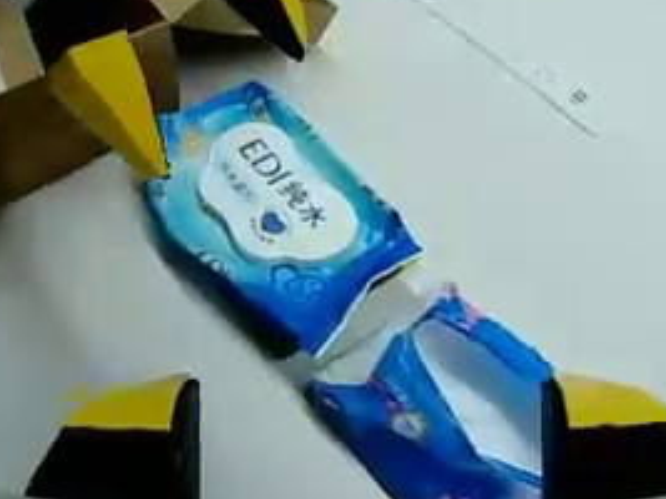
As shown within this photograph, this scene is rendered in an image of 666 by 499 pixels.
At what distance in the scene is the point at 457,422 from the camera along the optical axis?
23.4 centimetres

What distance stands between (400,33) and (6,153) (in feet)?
1.203

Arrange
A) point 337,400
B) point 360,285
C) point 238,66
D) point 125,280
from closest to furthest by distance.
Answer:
point 337,400 → point 360,285 → point 125,280 → point 238,66

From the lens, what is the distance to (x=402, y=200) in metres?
0.371

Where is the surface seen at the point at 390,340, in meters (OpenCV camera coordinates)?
(0.029, 0.047, 0.266)

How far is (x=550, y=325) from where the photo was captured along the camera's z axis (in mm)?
330

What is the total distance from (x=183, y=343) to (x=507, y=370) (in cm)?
18.1

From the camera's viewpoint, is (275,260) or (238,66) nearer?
(275,260)

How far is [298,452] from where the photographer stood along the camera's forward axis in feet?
0.906

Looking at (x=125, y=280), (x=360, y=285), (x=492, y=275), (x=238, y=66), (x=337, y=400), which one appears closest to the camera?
(x=337, y=400)

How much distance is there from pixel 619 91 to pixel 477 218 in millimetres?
259

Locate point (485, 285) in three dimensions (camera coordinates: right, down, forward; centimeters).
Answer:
(10.1, 2.6, 34.1)

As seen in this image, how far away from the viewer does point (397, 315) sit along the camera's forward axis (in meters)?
0.289

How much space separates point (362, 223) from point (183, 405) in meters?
0.226

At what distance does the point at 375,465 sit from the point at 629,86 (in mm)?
464

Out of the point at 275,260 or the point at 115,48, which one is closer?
the point at 115,48

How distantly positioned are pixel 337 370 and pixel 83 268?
0.572ft

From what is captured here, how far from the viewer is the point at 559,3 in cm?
55.0

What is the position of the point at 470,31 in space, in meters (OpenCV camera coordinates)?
(0.140, -0.221, 0.490)

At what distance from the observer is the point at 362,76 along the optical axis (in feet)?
1.424

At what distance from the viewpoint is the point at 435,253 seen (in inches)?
13.82

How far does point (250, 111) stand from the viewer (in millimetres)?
354

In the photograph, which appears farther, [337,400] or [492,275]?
[492,275]
